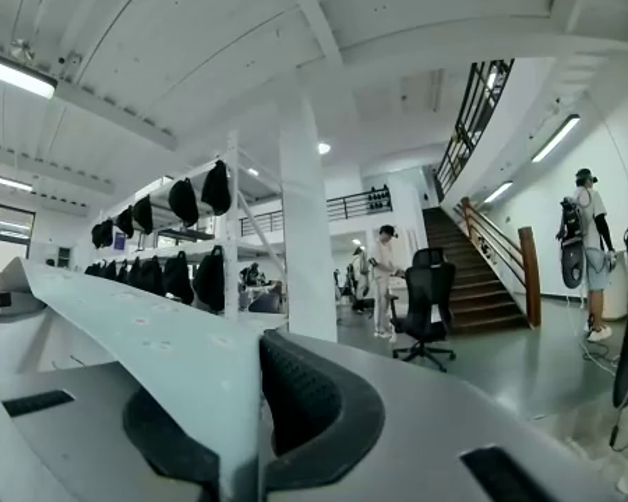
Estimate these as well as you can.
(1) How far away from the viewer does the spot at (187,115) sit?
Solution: Approximately 1.56 metres
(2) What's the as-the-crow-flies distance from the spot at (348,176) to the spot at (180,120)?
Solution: Approximately 5.40 metres
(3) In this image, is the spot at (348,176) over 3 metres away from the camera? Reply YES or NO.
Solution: YES
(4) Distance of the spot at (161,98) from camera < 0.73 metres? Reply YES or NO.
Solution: NO
